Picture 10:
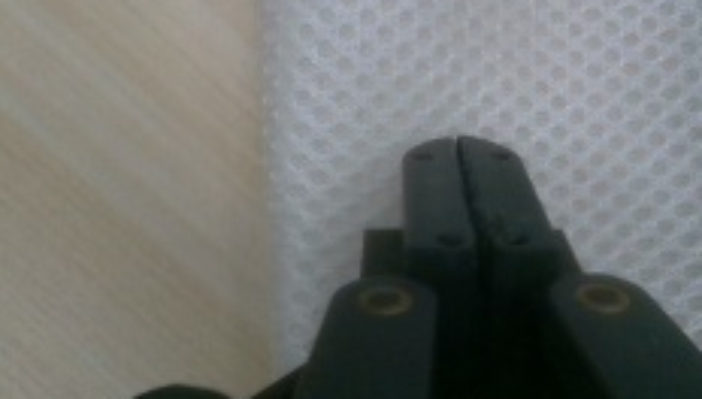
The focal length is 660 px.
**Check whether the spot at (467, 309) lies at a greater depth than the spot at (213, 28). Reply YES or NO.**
NO

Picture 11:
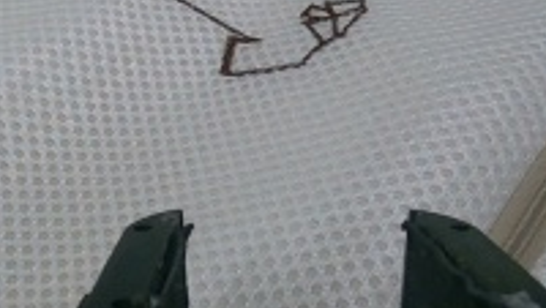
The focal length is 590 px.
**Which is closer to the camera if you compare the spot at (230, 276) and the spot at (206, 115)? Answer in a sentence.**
The nearer to the camera, of the spot at (230, 276) and the spot at (206, 115), is the spot at (230, 276).

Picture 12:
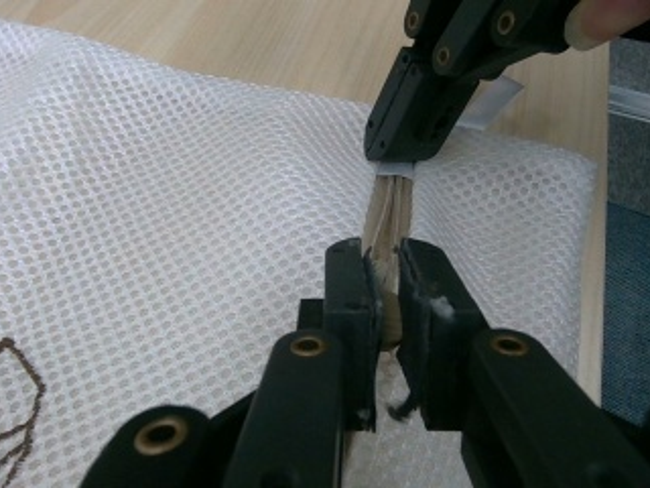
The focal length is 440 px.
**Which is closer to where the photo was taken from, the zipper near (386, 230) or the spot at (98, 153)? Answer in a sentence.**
In this photo, of the zipper near (386, 230) and the spot at (98, 153), the one closer to the camera is the zipper near (386, 230).

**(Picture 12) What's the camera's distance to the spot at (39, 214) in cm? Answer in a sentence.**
The distance from the camera to the spot at (39, 214) comes out to 15.8 centimetres.

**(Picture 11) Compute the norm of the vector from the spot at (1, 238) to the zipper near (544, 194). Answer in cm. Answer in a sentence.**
The actual distance between the spot at (1, 238) and the zipper near (544, 194) is close to 14.2 centimetres.

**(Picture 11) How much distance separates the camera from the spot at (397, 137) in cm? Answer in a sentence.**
Seen from the camera, the spot at (397, 137) lies at a depth of 16.8 centimetres.

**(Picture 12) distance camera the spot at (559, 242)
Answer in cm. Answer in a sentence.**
The spot at (559, 242) is at a depth of 14.4 centimetres.

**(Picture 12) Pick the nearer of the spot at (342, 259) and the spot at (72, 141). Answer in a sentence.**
From the camera's viewpoint, the closer of the spot at (342, 259) and the spot at (72, 141) is the spot at (342, 259).

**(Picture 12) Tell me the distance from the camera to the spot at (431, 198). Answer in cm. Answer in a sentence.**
The picture puts the spot at (431, 198) at a depth of 15.6 centimetres.

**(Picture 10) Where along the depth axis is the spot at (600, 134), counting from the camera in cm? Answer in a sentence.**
The z-distance from the camera to the spot at (600, 134) is 12.1 centimetres.

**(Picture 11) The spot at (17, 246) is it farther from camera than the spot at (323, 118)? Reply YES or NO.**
NO

